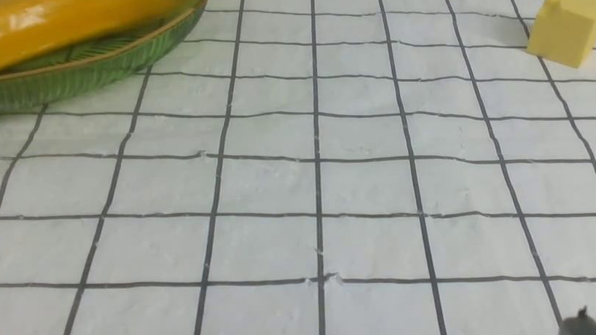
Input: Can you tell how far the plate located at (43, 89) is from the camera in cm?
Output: about 35.7 cm
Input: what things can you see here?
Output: yellow block, green dish, yellow-orange object, grid-patterned cloth, dark grey bit at the edge
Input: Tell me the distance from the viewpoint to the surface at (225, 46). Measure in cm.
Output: about 42.9 cm
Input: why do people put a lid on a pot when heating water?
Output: it keeps the heat in so the water boils faster.
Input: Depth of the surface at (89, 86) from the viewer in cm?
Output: about 37.2 cm
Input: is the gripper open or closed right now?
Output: can't tell from this view
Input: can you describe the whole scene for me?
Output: a white cloth with a dark grid pattern covers most of the view. a green ridged dish with a smooth yellow-orange object sits at the top left, and a yellow block is at the top right. a small dark grey bit of something pokes in at the bottom right corner, and the middle of the cloth is empty.
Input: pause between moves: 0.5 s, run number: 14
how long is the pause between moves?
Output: the pause between moves is 0.5 s.
